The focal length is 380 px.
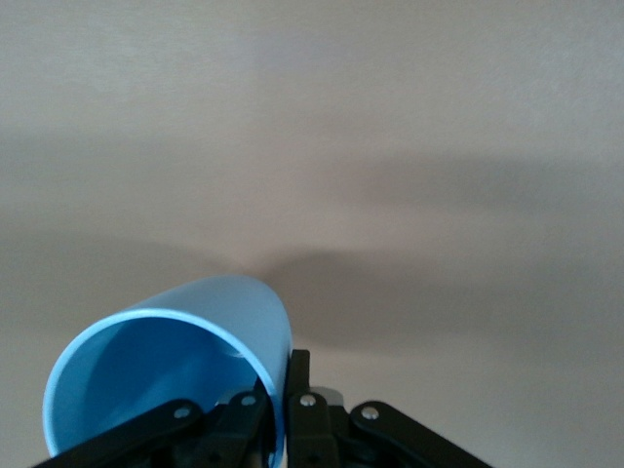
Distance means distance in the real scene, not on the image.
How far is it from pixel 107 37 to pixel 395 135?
175mm

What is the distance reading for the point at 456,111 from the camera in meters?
0.218

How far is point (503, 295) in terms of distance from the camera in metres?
0.255

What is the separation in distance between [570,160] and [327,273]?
0.540 ft

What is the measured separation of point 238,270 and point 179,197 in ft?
0.201

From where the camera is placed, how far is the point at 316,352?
0.904 ft

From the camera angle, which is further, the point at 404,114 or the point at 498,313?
the point at 498,313

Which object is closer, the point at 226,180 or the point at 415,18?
the point at 415,18

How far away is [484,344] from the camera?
0.268 m

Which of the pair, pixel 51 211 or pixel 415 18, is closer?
pixel 415 18

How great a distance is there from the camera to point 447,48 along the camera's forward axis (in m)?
0.208

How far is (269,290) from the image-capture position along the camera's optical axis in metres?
0.249

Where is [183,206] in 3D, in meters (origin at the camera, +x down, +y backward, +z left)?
(-0.019, -0.244, 0.085)

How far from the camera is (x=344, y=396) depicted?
287 millimetres

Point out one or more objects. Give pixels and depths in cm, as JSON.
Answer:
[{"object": "cup", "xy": [185, 341], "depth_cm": 20.2}]

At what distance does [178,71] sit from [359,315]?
0.632ft

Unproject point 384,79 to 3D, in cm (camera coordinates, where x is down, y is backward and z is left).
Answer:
(-8.9, -21.5, -4.0)

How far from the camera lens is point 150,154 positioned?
0.234 m
